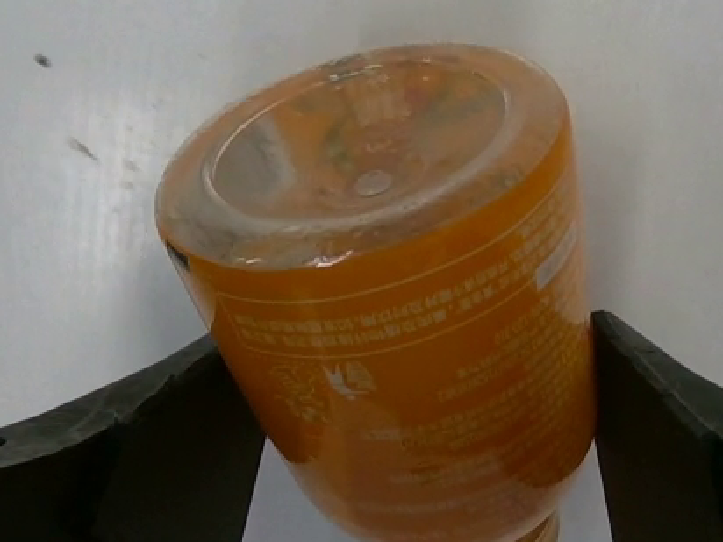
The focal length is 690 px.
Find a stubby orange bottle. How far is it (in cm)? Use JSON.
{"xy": [369, 228], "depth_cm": 8.8}
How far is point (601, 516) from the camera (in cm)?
9.6
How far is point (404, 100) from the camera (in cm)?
11.7
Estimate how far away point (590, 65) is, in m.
0.152
